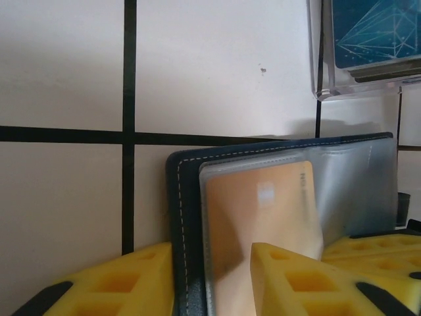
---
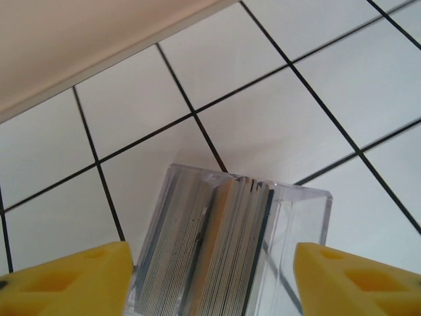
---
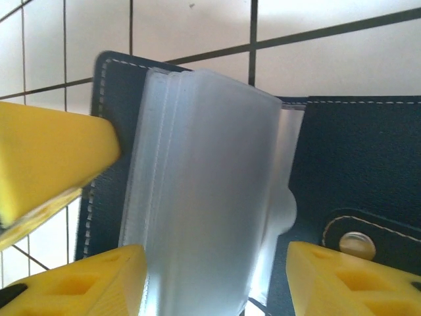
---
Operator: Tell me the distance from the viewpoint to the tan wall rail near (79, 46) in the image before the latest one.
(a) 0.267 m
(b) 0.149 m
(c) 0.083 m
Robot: a
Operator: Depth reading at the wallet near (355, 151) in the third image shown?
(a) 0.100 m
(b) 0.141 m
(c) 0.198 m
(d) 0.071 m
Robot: a
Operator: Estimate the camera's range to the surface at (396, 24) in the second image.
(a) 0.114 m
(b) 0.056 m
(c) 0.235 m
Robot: c
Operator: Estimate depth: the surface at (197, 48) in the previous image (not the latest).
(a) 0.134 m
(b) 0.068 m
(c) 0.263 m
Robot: c
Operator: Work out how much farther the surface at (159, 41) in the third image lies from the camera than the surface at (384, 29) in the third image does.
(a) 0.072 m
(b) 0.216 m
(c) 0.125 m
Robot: a
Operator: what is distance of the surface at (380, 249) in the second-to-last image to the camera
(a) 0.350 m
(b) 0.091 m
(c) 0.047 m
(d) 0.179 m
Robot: d
